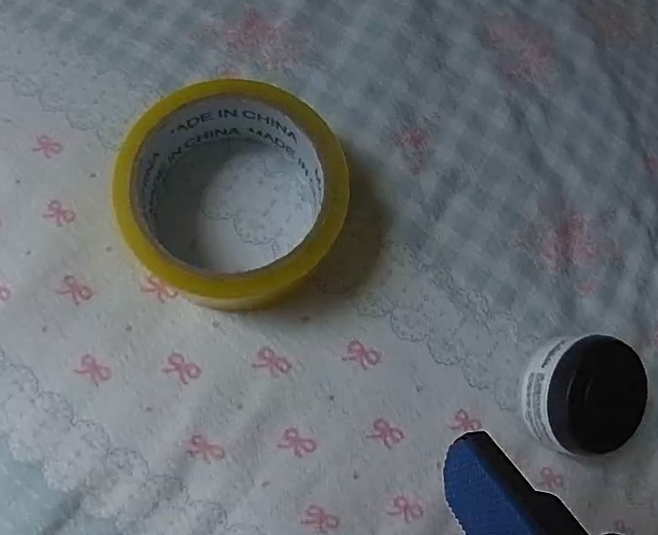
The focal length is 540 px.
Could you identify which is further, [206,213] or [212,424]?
[206,213]

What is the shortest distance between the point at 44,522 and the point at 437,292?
214 mm

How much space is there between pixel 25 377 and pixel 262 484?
12.0 cm

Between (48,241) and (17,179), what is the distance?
0.04 meters

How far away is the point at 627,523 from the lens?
0.24 metres

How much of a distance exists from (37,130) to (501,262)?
0.24 meters

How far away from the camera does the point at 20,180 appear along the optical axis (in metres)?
0.23

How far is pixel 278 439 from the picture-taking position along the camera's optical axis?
9.08 inches

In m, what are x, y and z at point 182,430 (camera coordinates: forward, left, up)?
(0.223, 0.063, -0.072)

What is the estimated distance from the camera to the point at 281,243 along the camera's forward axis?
0.25m

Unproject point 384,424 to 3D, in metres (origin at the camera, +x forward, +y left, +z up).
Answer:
(0.239, -0.027, -0.071)

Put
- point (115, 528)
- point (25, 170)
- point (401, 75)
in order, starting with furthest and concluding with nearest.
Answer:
point (401, 75), point (25, 170), point (115, 528)

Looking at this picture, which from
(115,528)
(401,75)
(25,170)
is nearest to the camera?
(115,528)

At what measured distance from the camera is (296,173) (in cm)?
25.8

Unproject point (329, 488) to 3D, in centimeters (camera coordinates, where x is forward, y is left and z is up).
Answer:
(23.0, -0.3, -9.9)

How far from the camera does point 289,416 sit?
23.3 centimetres

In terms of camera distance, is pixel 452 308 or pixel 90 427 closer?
pixel 90 427

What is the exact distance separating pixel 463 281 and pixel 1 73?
0.886 feet

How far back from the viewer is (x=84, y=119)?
0.810 ft

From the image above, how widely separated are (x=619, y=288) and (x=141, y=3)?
0.31m

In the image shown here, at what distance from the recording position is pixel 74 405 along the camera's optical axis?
0.22 meters

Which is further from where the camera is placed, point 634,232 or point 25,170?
point 634,232

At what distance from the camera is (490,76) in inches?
11.06
